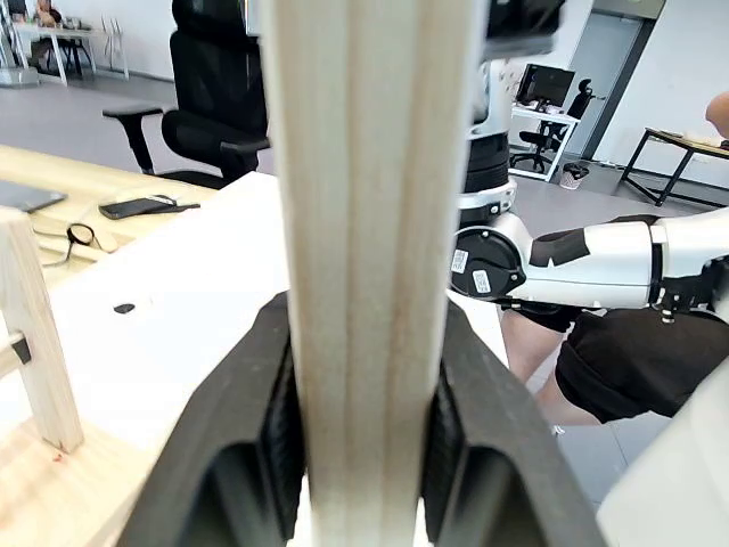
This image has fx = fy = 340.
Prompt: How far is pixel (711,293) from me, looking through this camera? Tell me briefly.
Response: From the lens, pixel (711,293) is about 26.6 cm away.

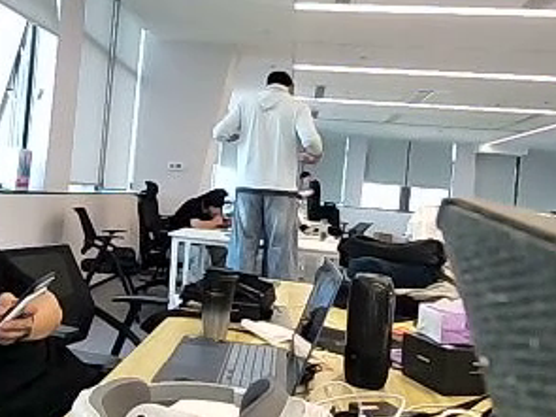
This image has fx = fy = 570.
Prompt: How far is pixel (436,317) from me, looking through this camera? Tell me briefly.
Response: From the lens, pixel (436,317) is about 128.0 cm away.

